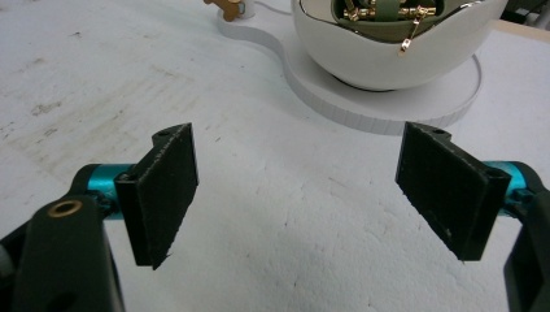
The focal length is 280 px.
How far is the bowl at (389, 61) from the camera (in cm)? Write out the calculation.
Physical size ~ 10.8 cm
Edges: (304, 45), (480, 45)
Size in pixels = 480 - 304 = 176 px
Distance = focal length * physical size / size in pixels = 280 * 10.8 / 176 = 17.2 cm
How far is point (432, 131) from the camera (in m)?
0.095
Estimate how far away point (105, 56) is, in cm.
27.1
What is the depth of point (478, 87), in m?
0.222
